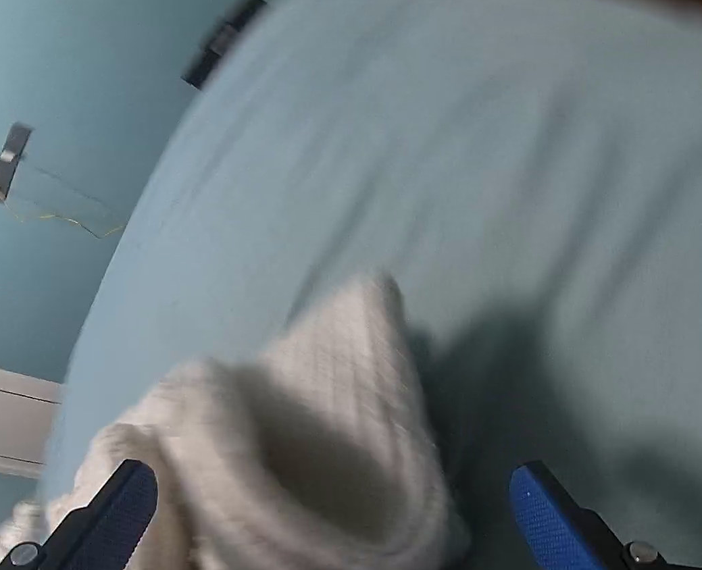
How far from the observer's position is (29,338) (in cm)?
163.8

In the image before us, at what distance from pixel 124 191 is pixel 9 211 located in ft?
1.814

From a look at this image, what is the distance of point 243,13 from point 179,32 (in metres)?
0.255

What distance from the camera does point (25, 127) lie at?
116.7 cm

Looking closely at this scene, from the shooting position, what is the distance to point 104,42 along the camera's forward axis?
1.150 metres

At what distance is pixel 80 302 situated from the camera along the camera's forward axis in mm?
1703

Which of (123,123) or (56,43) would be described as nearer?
(56,43)

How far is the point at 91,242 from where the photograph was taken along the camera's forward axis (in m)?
1.588

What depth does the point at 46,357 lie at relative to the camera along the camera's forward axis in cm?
174.0

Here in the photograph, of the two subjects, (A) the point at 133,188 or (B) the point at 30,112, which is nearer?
(B) the point at 30,112

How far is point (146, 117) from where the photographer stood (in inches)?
55.90

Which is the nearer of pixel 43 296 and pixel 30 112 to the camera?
pixel 30 112

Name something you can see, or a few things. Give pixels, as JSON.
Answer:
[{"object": "sweater", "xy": [278, 535]}]

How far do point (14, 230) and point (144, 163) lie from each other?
2.214 ft

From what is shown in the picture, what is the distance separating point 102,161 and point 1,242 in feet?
1.996

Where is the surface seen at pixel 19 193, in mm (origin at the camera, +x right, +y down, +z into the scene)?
(-1373, -450, 1288)

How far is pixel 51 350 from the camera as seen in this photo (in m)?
1.741

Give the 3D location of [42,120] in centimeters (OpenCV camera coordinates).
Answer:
(-118.4, -70.8, 119.4)
